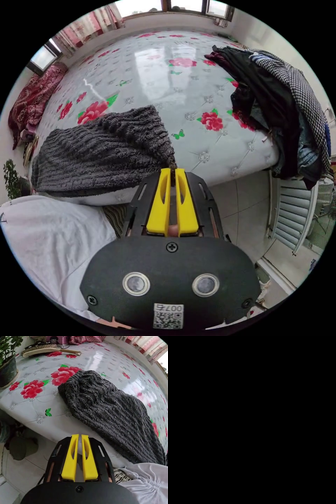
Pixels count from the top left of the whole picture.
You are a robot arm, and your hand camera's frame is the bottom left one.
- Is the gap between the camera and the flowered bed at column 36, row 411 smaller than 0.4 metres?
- yes
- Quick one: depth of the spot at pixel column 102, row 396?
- 0.318 metres
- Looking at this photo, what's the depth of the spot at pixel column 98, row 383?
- 0.304 metres
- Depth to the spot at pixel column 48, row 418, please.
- 0.282 metres
